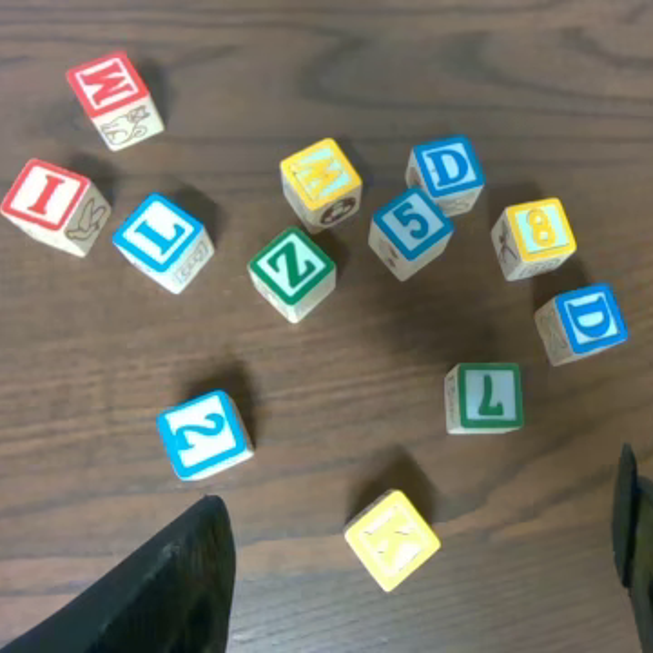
> width of the yellow cube turned cornerwise at (389, 541)? No need to be exact.
3 cm
> Tell me how far into the scene the yellow cube turned cornerwise at (389, 541) sits, measured from the camera. No need to be exact.
25 cm
